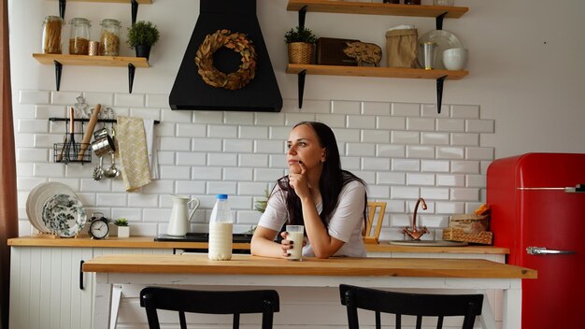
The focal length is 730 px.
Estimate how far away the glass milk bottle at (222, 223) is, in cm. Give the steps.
Opposite edges: (220, 193), (220, 260)
True size ≈ 24.7 cm
Apparent size = 260 − 193 = 67 px
Depth = focal length × true size / apparent size = 730 × 24.7 / 67 = 269.1 cm
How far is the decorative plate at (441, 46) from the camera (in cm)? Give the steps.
Opposite edges: (418, 46), (463, 46)
True size ≈ 31.6 cm
Apparent size = 463 − 418 = 45 px
Depth = focal length × true size / apparent size = 730 × 31.6 / 45 = 512.6 cm
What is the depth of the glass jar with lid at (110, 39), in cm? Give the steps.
Opposite edges: (111, 18), (109, 56)
True size ≈ 25.0 cm
Apparent size = √((111 − 109)² + (56 − 18)²) = 38 px
Depth = focal length × true size / apparent size = 730 × 25.0 / 38 = 480.3 cm
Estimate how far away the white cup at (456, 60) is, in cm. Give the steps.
Opposite edges: (442, 59), (467, 59)
True size ≈ 17.1 cm
Apparent size = 467 − 442 = 25 px
Depth = focal length × true size / apparent size = 730 × 17.1 / 25 = 499.3 cm
